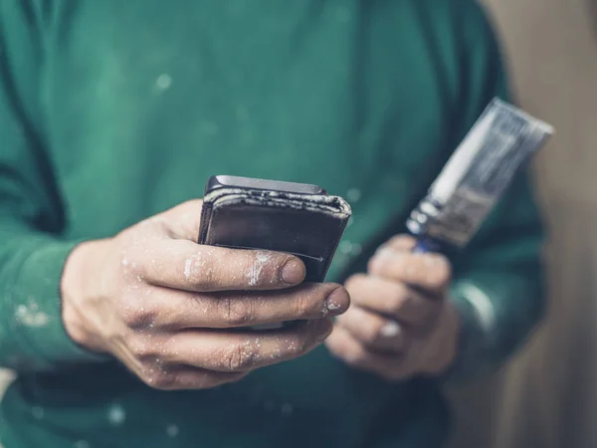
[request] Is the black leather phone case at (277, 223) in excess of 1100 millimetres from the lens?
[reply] nope
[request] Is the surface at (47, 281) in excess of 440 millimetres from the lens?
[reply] yep
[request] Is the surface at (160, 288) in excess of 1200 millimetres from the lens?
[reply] nope
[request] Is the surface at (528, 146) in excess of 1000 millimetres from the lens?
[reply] nope
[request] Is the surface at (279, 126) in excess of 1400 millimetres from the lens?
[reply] nope
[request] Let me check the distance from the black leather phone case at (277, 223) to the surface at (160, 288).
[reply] ~3.5 inches
